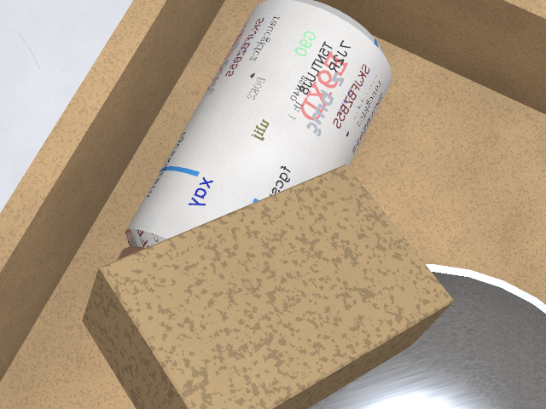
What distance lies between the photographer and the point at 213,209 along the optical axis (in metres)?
0.336

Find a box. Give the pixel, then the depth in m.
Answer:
(264, 302), 0.284 m

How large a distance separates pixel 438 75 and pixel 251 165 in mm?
134

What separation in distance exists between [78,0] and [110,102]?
11.3 centimetres

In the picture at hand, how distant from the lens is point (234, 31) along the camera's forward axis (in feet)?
1.427

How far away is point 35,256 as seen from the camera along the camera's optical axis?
1.153 ft

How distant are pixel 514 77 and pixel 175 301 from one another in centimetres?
21.5

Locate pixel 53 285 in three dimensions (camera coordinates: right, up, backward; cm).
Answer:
(-9.6, -3.5, -39.0)

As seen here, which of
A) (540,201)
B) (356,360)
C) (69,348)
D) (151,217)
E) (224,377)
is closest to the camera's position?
(224,377)

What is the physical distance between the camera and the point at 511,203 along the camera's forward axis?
413 mm

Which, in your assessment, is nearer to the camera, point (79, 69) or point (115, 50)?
point (115, 50)

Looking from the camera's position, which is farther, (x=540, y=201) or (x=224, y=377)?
(x=540, y=201)

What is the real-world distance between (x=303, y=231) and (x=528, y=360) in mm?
128

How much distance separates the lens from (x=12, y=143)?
0.418m

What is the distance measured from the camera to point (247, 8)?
439mm

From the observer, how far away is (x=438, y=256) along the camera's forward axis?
404 millimetres

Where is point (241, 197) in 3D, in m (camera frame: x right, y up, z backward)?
(-0.012, 0.003, -0.338)

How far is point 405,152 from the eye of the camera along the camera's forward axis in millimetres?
419
